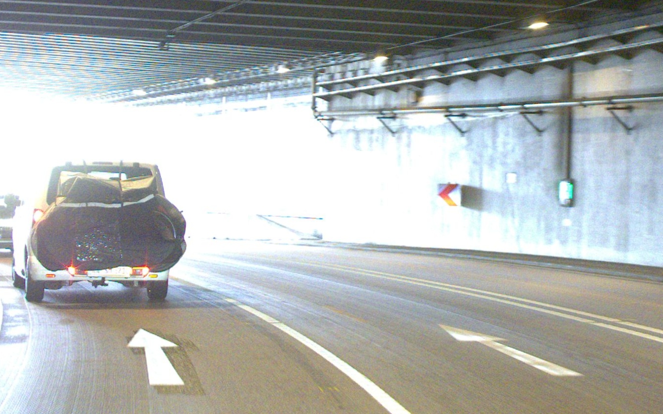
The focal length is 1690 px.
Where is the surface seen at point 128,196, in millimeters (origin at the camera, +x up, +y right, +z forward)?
(123, -2425, 20162)

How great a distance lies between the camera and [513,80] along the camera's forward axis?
36923 mm

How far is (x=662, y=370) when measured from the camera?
13885 mm

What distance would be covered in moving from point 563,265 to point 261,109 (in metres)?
26.6

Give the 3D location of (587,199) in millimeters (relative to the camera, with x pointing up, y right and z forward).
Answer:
(149, 5065, 33373)

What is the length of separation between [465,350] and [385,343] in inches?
37.2

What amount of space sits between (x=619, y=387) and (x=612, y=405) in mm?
1037

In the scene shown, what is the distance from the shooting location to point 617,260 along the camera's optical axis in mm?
31952

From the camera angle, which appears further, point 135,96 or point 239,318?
point 135,96

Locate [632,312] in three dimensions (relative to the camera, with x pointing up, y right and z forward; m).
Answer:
(-1.23, 3.53, 19.79)

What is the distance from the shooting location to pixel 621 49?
3131cm

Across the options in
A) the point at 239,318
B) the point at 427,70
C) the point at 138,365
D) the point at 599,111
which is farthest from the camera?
the point at 427,70

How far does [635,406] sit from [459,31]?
1005 inches

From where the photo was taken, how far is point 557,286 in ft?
82.2

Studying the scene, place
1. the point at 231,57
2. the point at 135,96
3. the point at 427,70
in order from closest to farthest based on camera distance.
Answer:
the point at 427,70 → the point at 231,57 → the point at 135,96

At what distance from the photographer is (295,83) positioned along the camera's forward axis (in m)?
54.2

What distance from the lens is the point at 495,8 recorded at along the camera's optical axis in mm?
32407

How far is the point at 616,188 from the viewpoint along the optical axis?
32.2 meters

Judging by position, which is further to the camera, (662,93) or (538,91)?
(538,91)

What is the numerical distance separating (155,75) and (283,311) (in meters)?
35.2

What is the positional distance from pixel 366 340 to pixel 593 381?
12.2 feet

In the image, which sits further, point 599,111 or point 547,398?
point 599,111

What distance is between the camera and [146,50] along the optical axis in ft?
150
